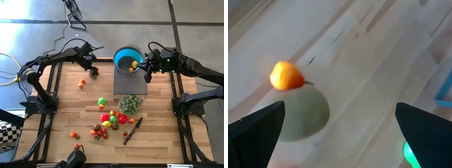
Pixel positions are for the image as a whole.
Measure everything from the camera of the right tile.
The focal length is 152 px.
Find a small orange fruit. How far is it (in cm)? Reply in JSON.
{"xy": [287, 76], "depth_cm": 15.3}
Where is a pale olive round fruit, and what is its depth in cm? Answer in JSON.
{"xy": [304, 113], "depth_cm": 14.0}
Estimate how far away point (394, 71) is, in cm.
23.2
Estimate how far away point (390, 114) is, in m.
0.232
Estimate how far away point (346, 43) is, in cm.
20.4
